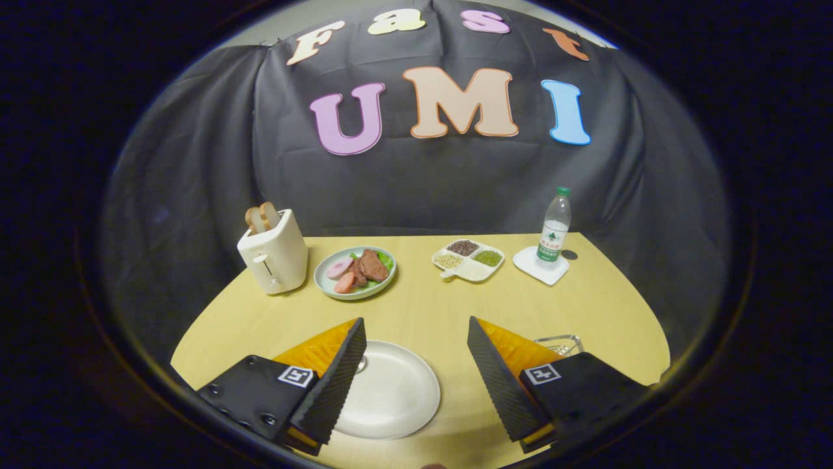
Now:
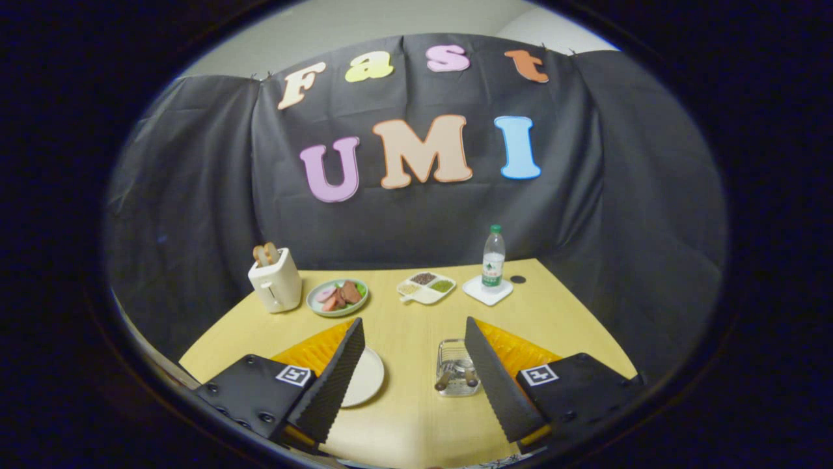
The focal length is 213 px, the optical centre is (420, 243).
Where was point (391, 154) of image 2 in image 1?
[424, 100]
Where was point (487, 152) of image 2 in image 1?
[534, 111]
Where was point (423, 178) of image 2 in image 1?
[462, 129]
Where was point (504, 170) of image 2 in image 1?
[553, 132]
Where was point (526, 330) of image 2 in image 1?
[591, 317]
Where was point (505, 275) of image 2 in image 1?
[561, 248]
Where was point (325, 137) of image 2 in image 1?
[341, 86]
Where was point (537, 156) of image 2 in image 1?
[586, 124]
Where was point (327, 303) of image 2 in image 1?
[341, 280]
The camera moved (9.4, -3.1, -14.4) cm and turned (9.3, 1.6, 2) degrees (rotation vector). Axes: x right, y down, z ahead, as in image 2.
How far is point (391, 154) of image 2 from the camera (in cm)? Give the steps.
Match in image 1: (424, 100)
Lens distortion: too large to triangulate
Depth ≈ 76.8 cm
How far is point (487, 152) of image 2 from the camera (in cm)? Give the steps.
Match in image 1: (534, 111)
Lens distortion: too large to triangulate
Depth ≈ 73.3 cm
